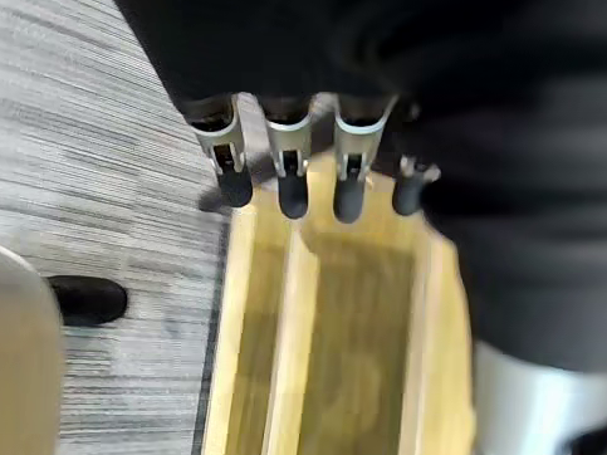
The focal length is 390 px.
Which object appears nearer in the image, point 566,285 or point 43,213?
point 566,285

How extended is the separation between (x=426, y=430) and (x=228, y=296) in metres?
0.372

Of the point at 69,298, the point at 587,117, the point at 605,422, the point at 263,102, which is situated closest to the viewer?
the point at 587,117

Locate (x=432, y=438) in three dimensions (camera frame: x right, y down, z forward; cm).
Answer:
(6.8, 11.2, 19.0)

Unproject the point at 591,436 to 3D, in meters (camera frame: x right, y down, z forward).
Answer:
(0.058, 0.042, 0.068)

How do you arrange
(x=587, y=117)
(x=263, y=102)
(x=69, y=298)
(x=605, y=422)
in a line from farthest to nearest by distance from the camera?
(x=69, y=298), (x=263, y=102), (x=605, y=422), (x=587, y=117)

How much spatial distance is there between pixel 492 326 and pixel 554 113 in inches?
1.50

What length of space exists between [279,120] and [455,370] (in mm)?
158

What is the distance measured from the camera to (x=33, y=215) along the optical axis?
531 mm

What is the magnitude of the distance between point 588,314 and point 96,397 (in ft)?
1.986

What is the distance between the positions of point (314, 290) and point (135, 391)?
0.358m

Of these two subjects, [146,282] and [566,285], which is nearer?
[566,285]

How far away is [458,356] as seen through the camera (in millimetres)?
201

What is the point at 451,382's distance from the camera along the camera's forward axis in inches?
7.78

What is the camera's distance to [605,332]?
0.182ft

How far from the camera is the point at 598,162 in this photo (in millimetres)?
43

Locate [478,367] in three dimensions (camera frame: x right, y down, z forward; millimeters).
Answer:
(36, 29, 74)

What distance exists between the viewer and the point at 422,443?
188mm

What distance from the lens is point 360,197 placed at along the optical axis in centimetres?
16.0

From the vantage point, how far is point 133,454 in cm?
53.6

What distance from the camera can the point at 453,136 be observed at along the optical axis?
2.12 inches

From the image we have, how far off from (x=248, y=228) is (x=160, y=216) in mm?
140

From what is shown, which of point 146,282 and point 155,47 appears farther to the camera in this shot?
point 146,282
